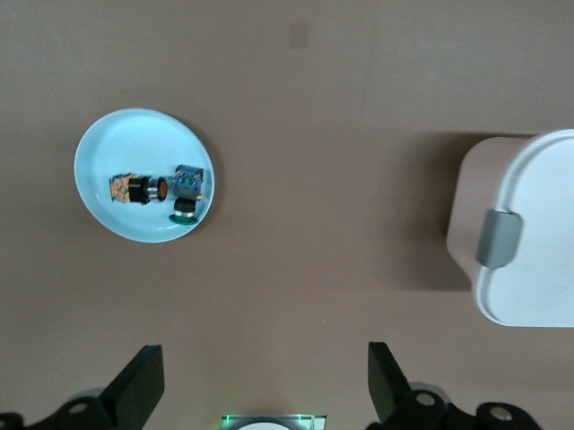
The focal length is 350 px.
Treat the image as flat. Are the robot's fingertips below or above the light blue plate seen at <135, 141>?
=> below
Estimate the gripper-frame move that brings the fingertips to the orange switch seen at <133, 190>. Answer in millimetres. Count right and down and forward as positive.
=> [-198, -74, 302]
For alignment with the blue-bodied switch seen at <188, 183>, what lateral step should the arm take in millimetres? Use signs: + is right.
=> -125
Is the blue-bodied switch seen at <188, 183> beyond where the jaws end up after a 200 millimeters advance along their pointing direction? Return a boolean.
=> true
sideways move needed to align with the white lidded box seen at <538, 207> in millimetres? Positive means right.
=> 270
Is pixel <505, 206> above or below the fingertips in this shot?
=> above
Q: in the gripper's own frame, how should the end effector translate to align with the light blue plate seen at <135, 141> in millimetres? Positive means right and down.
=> [-198, -140]
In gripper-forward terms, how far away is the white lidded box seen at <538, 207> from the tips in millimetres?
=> 201
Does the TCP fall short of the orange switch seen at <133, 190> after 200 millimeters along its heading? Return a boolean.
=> true
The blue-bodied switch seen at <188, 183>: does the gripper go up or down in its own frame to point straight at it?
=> up
